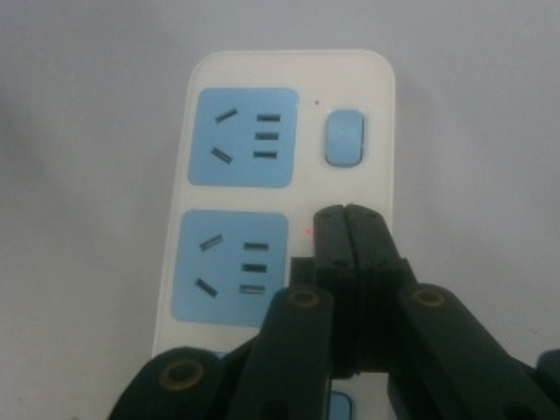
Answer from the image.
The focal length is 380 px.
[request] How long is the small blue switch at 343,140 physically (centimetres)? Leave out the unit.
[reply] 1.8
[request] How much jaw opening does the small blue switch at 343,140 require (centimetres)? Leave out the unit.
[reply] 1.1
[request] What distance is the white power strip from the camera at (centimetres)? Leave out the unit.
[reply] 12.0
